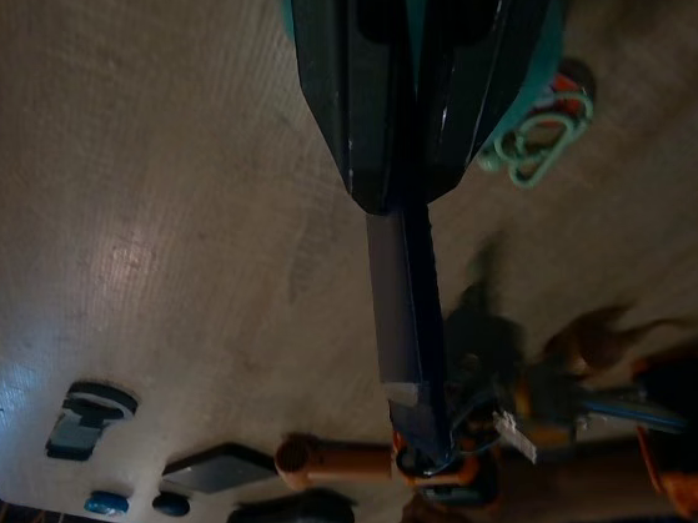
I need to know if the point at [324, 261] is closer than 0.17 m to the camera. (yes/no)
No
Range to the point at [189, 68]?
Around 0.190 m
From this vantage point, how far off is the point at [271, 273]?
Around 0.293 m
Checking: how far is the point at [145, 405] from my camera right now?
Around 0.489 m
